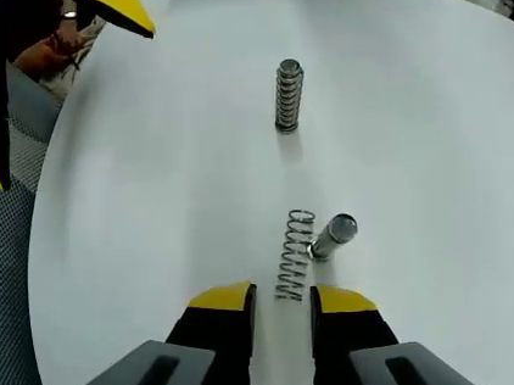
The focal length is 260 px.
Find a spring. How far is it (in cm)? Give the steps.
Pixel: (290, 279)
Edges: (281, 252), (310, 257)
Size in pixels = sqrt((310 - 281)^2 + (257 - 252)^2) = 29 px
Actual size: about 1.7 cm
Distance = focal length * actual size / size in pixels = 260 * 1.7 / 29 = 15.2 cm
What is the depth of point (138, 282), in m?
0.14
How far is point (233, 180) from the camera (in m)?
0.17
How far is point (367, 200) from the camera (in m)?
0.16
